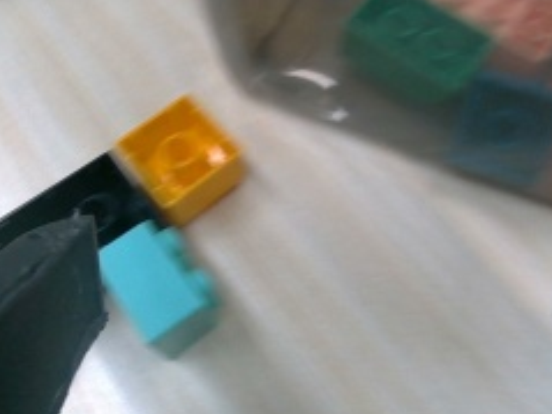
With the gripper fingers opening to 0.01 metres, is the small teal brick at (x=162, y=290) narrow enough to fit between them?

no

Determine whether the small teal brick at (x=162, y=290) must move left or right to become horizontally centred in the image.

right

